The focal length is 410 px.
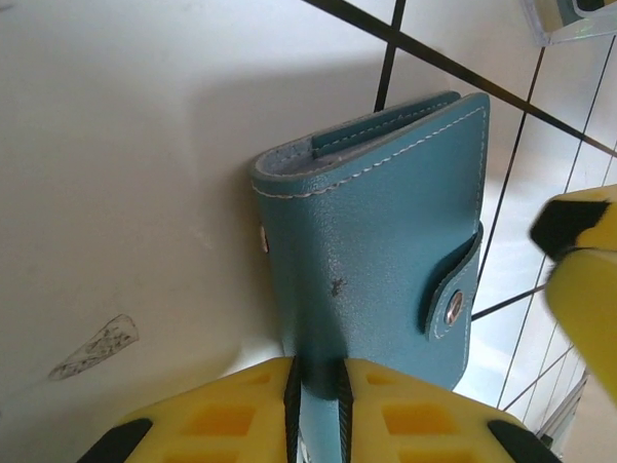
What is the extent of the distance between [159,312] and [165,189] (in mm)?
24

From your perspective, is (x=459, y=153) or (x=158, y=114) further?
(x=459, y=153)

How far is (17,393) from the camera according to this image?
0.07 m

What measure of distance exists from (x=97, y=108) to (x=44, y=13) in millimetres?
13

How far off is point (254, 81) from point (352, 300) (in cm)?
4.9

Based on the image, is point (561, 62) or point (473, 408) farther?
point (561, 62)

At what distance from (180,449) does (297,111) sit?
0.218 ft

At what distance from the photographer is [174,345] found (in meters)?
0.08

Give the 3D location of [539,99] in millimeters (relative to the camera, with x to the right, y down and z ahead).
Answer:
(103, -59, 178)

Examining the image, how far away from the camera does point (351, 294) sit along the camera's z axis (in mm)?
85

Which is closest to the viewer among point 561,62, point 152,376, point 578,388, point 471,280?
point 152,376

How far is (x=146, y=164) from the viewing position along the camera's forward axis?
0.07 metres

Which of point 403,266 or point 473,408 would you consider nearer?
point 473,408

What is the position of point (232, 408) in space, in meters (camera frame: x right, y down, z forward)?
(-0.013, 0.031, 0.070)

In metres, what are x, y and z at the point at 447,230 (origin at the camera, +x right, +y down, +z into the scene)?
(0.037, 0.000, 0.107)

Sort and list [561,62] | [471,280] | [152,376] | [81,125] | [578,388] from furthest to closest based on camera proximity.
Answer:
[578,388], [561,62], [471,280], [152,376], [81,125]

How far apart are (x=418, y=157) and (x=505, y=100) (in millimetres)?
92

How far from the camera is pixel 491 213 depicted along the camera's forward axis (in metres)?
0.18

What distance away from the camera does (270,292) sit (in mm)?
98

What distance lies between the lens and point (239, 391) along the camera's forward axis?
0.07 m

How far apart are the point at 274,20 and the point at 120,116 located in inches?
1.38

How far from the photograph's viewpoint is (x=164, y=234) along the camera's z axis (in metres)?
0.07

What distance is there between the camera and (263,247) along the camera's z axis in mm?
92
